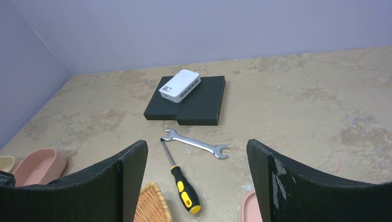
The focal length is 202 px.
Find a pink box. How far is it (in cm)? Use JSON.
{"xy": [39, 163], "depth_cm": 51.5}
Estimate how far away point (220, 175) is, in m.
0.39
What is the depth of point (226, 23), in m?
0.57
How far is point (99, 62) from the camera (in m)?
0.78
